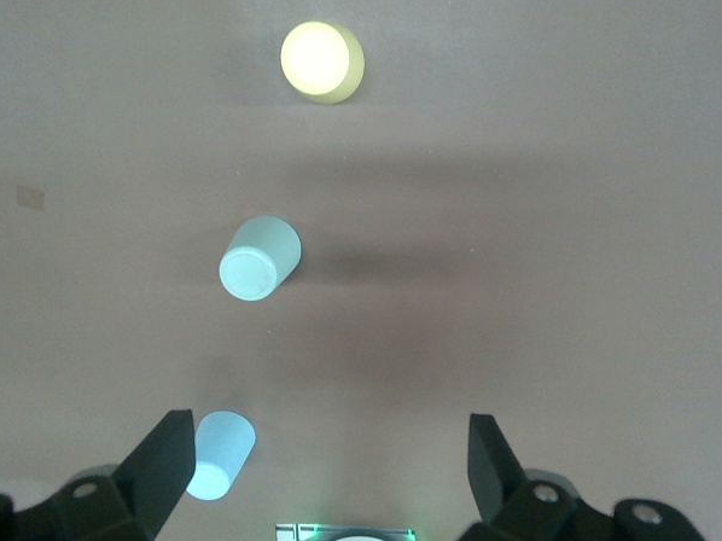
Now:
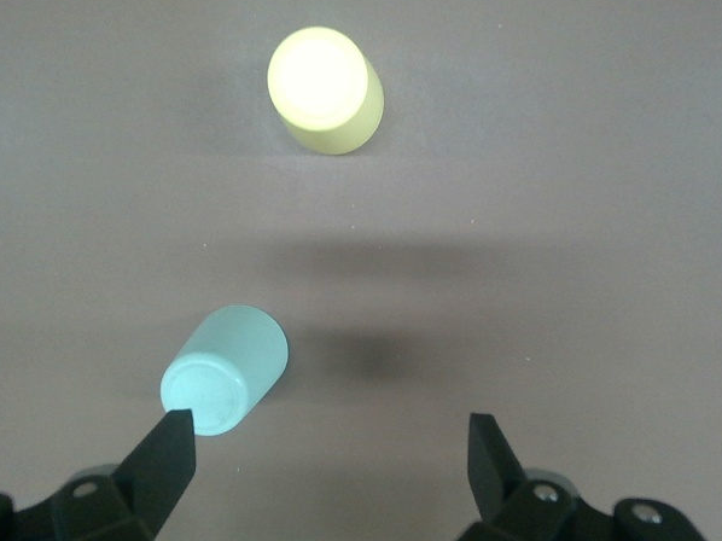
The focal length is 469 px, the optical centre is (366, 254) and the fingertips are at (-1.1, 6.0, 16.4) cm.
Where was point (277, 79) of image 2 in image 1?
[287, 59]
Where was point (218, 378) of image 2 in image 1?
[257, 263]
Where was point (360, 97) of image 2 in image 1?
[345, 70]
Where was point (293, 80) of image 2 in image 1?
[300, 60]
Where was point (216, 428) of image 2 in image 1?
[258, 295]
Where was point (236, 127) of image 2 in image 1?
[255, 85]
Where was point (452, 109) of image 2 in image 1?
[414, 67]
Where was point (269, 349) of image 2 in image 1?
[289, 245]
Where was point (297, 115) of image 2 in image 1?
[302, 84]
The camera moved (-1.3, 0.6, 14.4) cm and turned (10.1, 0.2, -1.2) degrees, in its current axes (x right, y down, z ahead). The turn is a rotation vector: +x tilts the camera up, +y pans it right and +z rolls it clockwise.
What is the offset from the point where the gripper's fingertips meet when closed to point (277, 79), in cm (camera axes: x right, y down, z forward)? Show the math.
In image 1: (287, 59)
Lens distortion: small
With the camera's turn undone = (287, 59) rotated by (-10.1, -0.2, 1.2) degrees = (293, 149)
Parallax in y = 149 − 79 = 70 px
Pixels from centre = 149 − 254 = -105 px
Depth = (focal length × move down − pixels from centre × move ahead) ÷ parallax = (469 × 0.6 − (-105) × 14.4) ÷ 70 = (281.4 − (-1512)) ÷ 70 = 1793.4 ÷ 70 = 25.6 cm
Right of the camera = (x − centre x) × depth ÷ focal length = (277 − 366) × 25.6 ÷ 469 = -4.9 cm
Down from the camera = (y − centre y) × depth ÷ focal length = (79 − 254) × 25.6 ÷ 469 = -9.6 cm
Offset = (right, down, depth) − fingertips = (-4.9, -9.6, 25.6) − (-1.1, 6.0, 16.4) = (-3.8, -15.6, 9.2) cm
Would the fingertips close on that exact spot? no
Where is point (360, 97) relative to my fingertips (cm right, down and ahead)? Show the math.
In image 1: (345, 70)
Lens distortion: small
With the camera's turn undone = (345, 70) rotated by (-10.1, -0.2, 1.2) degrees = (347, 160)
Parallax in y = 160 − 97 = 63 px
Pixels from centre = 160 − 254 = -94 px
Depth = (focal length × move down − pixels from centre × move ahead) ÷ parallax = (469 × 0.6 − (-94) × 14.4) ÷ 63 = (281.4 − (-1353.6)) ÷ 63 = 1635 ÷ 63 = 26.0 cm
Right of the camera = (x − centre x) × depth ÷ focal length = (360 − 366) × 26.0 ÷ 469 = -0.3 cm
Down from the camera = (y − centre y) × depth ÷ focal length = (97 − 254) × 26.0 ÷ 469 = -8.7 cm
Offset = (right, down, depth) − fingertips = (-0.3, -8.7, 26.0) − (-1.1, 6.0, 16.4) = (0.8, -14.7, 9.6) cm
Would the fingertips close on that exact spot? no
